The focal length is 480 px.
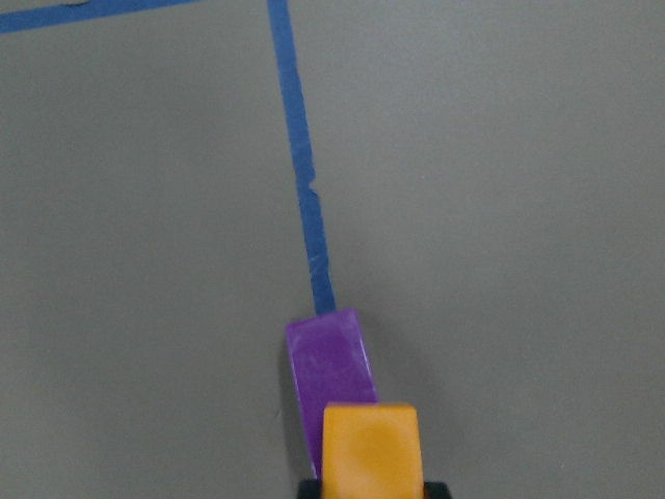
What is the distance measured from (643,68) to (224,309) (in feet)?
0.754

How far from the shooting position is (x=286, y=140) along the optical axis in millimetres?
227

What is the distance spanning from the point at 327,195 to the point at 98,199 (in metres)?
0.108

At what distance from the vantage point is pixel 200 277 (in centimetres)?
22.2

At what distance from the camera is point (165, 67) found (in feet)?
0.755

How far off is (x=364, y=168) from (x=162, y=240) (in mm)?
100

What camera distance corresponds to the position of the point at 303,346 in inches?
7.88

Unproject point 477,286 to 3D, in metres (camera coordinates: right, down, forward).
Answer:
(0.066, 0.018, 0.221)

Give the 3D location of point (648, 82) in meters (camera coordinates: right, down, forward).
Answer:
(0.151, -0.079, 0.229)

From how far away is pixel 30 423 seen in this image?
21.7 cm

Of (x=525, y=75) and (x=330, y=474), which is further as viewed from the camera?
(x=525, y=75)

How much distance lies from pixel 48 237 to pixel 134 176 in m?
0.049

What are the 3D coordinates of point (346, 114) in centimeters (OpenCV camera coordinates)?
(0.6, -6.3, 22.8)

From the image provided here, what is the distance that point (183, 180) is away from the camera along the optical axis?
226mm

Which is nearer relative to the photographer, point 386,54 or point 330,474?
point 330,474

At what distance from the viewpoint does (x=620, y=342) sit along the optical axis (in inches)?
8.63

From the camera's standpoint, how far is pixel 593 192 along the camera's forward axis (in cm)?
22.5

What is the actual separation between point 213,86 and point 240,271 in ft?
0.293

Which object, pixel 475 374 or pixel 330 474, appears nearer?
pixel 330 474

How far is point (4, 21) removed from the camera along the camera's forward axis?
0.762ft

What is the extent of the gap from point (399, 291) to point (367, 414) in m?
0.072
